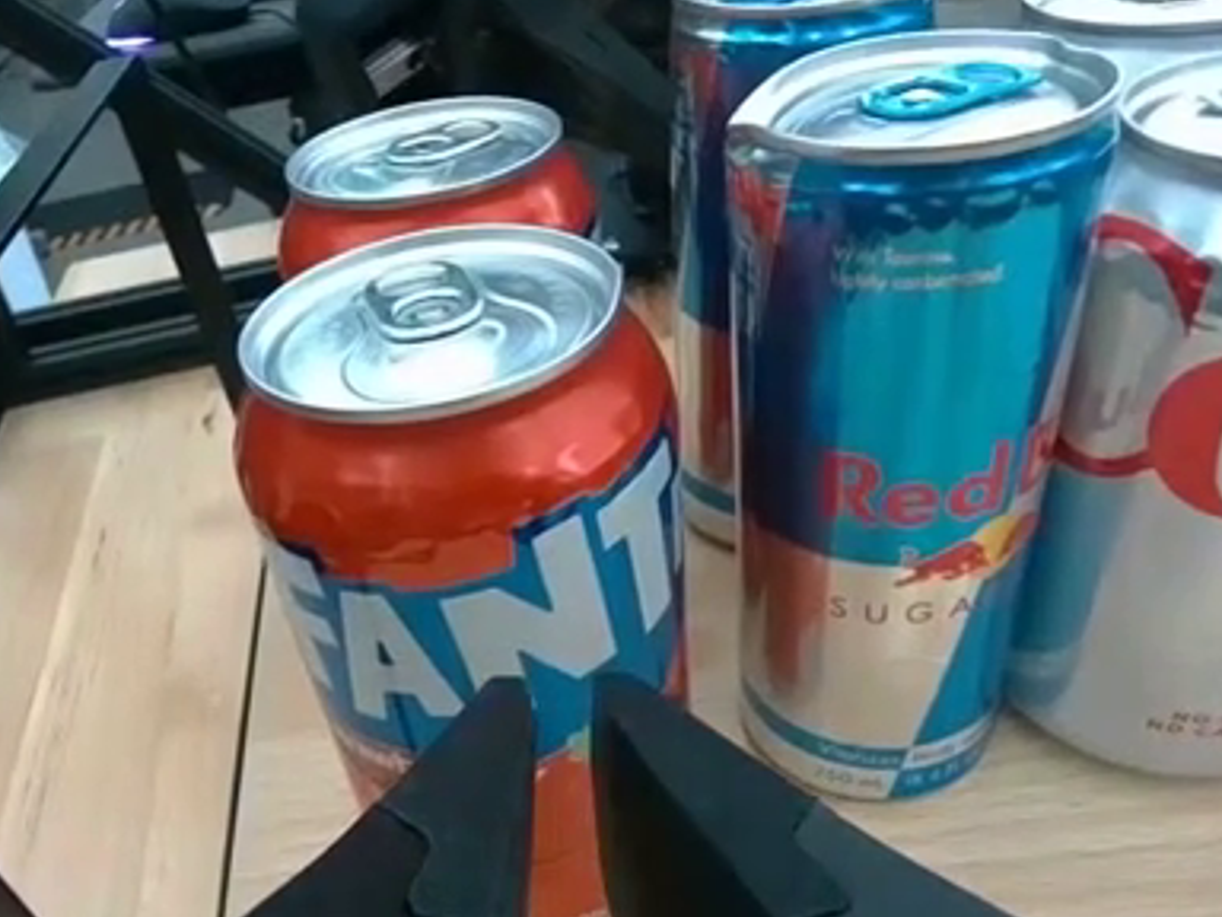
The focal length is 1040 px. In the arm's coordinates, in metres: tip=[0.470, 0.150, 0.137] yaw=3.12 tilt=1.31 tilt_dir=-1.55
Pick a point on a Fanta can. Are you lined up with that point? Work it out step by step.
Fanta can: at (466, 530)
Where the gripper would land if lowered straight down: below the image
Offset right in the image ≈ -0.011 m
Offset up in the image ≈ 0.026 m
Image right, in the arm's axes = (cos(yaw), sin(yaw)) = (cos(3.12), sin(3.12)) = (-1.000, 0.022)
Image up, in the arm's axes = (-sin(yaw), cos(yaw)) = (-0.022, -1.000)
Move = offset right × image right + offset up × image up = -0.011 × (-1.000, 0.022) + 0.026 × (-0.022, -1.000) = (0.010, -0.026) m
Target = tip + move = (0.470, 0.150) + (0.010, -0.026) = (0.480, 0.124) m
Distance to move = √(0.010² + (-0.026)²) = 0.028 m
Lined up (within 0.02 m)? 0.028 ≥ 0.02, so no
